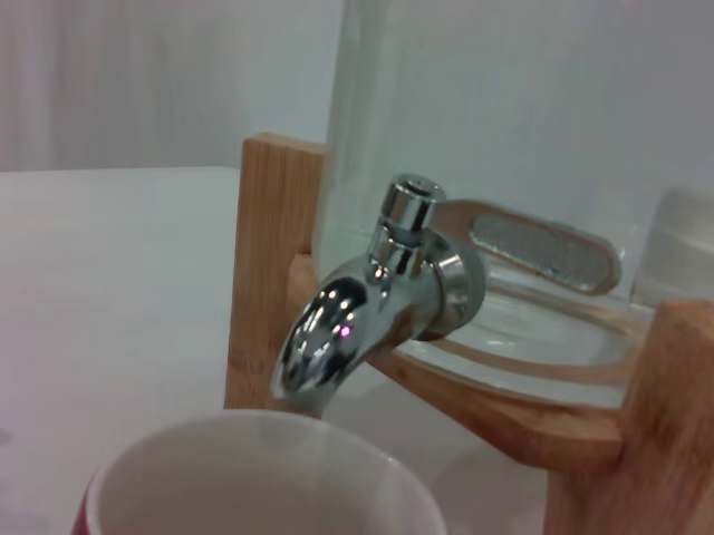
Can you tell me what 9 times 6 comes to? 9 times 6 is 54.
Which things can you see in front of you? I can see a clear dispenser, a shiny spigot, a wooden stand and a cup.
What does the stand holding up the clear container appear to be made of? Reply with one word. Wood
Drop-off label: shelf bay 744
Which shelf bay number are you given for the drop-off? The drop-off is at shelf bay 744.
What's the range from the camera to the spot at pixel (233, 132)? About 67.5 centimeters.
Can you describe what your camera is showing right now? A shiny metal spigot on a clear container held in a wooden stand points down towards a white-rimmed cup, with a pale surface behind.
